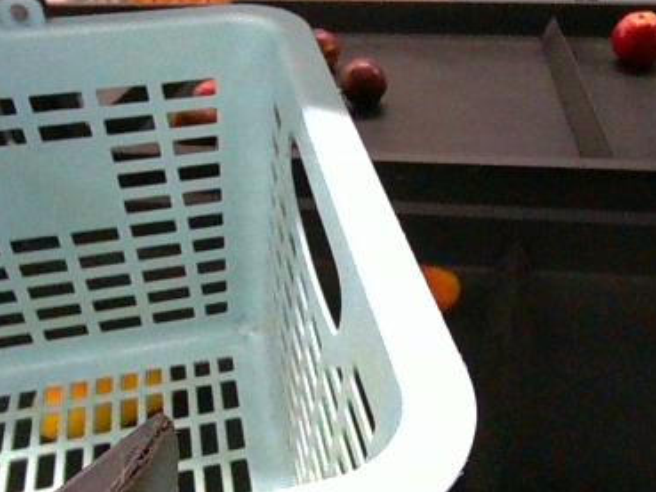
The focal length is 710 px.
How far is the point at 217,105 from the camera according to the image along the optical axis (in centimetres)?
35.8

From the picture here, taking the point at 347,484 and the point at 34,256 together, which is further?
the point at 34,256

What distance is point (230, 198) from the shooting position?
1.270 ft

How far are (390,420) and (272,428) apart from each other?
0.220 metres

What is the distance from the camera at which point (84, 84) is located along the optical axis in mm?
347

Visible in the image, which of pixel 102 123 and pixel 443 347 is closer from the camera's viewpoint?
pixel 443 347

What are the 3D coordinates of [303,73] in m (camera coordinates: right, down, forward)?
(-0.009, -0.071, 0.298)

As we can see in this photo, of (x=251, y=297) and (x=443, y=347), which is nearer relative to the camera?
(x=443, y=347)

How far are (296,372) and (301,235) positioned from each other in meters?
0.072

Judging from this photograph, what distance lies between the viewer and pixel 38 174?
36.5 cm

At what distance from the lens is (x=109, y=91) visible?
0.366m

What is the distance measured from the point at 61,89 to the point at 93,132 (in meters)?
0.024

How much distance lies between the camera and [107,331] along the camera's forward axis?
43.0cm

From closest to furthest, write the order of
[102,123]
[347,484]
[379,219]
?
1. [347,484]
2. [379,219]
3. [102,123]

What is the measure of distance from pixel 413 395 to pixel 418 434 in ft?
0.039

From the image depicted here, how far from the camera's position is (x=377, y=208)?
0.233 m

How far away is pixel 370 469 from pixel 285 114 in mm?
189

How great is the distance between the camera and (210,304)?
435 mm

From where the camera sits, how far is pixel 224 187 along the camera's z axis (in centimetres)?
38.5

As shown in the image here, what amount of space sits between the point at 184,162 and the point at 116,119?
43 millimetres

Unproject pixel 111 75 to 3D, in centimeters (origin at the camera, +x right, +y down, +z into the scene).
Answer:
(-10.0, -7.9, 34.7)

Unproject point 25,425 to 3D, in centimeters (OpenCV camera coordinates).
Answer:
(-16.8, 10.1, 41.0)

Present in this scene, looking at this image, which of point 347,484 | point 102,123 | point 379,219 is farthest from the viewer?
point 102,123
